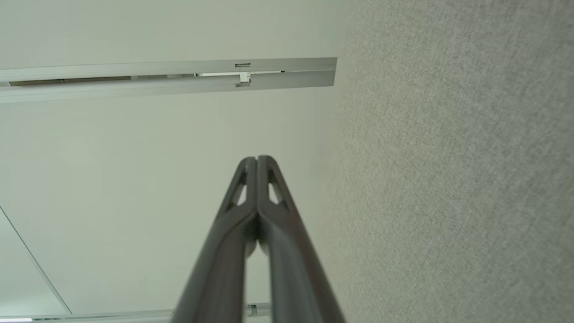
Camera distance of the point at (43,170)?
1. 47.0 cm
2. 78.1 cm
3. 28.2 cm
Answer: 2. 78.1 cm
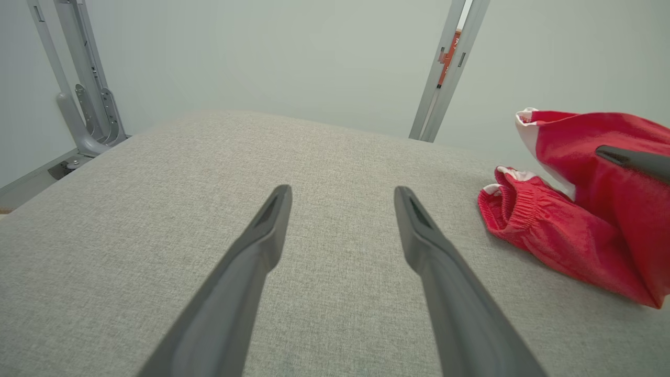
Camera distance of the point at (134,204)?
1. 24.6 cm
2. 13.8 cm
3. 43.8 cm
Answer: 1. 24.6 cm
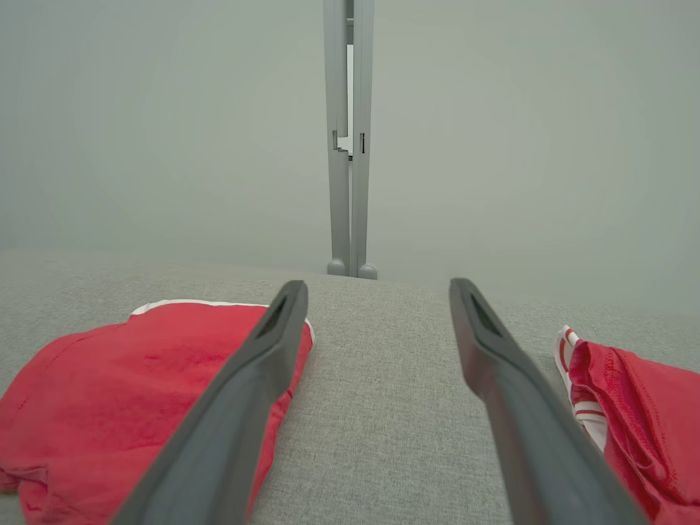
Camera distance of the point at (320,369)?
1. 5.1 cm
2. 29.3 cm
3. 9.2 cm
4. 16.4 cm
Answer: 2. 29.3 cm
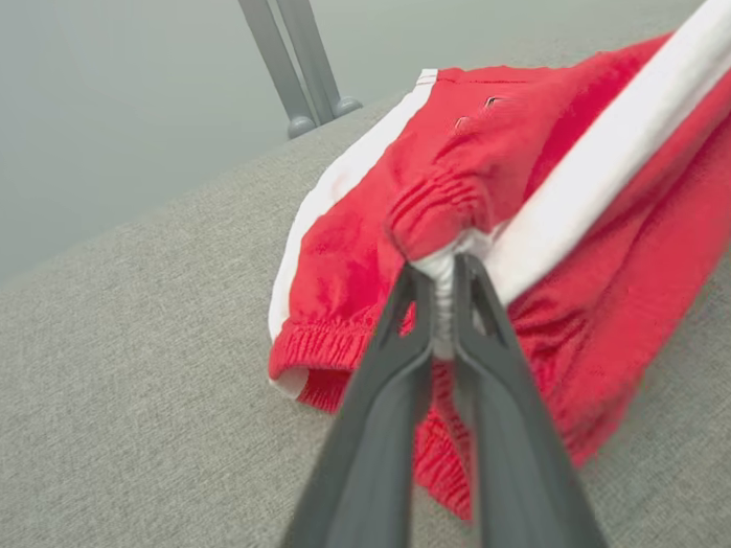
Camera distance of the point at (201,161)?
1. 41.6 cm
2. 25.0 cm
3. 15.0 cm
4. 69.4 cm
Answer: 4. 69.4 cm
